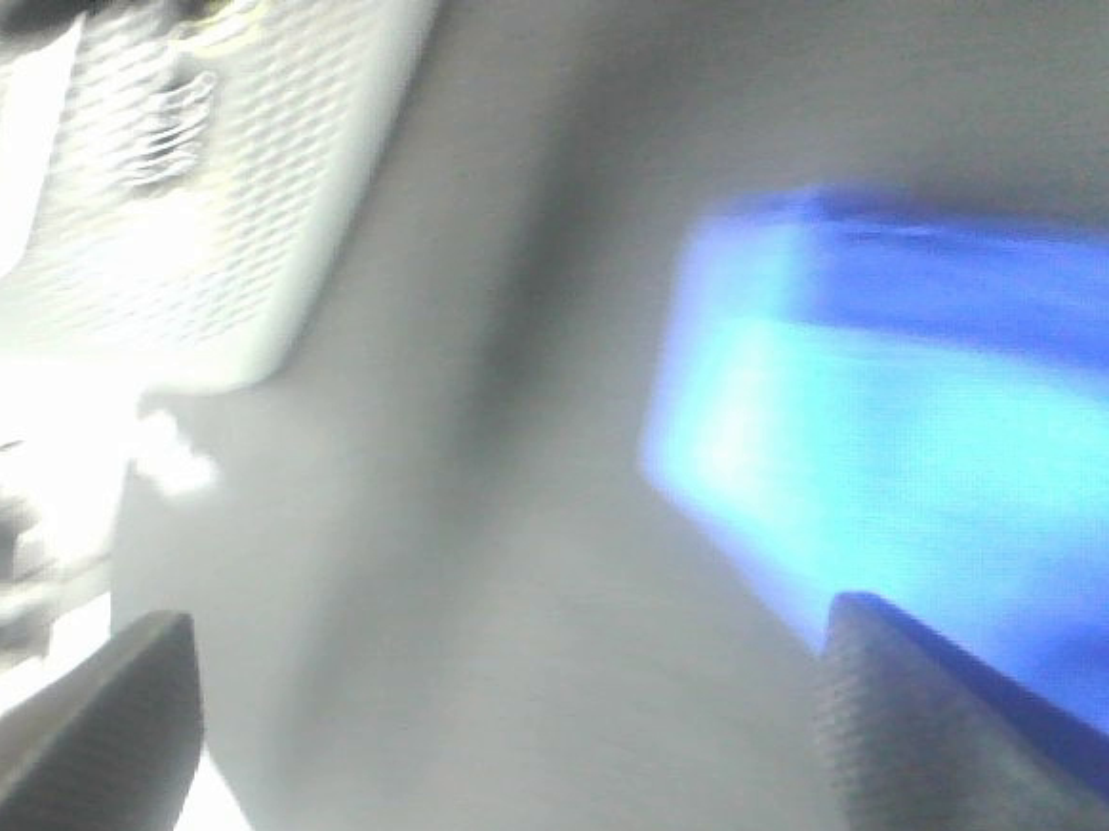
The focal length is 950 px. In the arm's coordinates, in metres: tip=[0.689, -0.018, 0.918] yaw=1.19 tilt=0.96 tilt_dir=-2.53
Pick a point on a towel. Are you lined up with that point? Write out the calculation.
Towel: at (881, 420)
Where the gripper would land if lowered straight down: (1024, 604)
Gap right in the image ≈ -0.033 m
Gap up in the image ≈ 0.046 m
Image right, in the arm's axes = (cos(yaw), sin(yaw)) = (cos(1.19), sin(1.19)) = (0.372, 0.928)
Image up, in the arm's axes = (-sin(yaw), cos(yaw)) = (-0.928, 0.372)
Move = gap right × image right + gap up × image up = -0.033 × (0.372, 0.928) + 0.046 × (-0.928, 0.372) = (-0.055, -0.014) m
Target = tip + move = (0.689, -0.018) + (-0.055, -0.014) = (0.634, -0.032) m
Length of the move = √((-0.055)² + (-0.014)²) = 0.057 m
Lined up (within 0.02 m)? 0.057 ≥ 0.02, so no
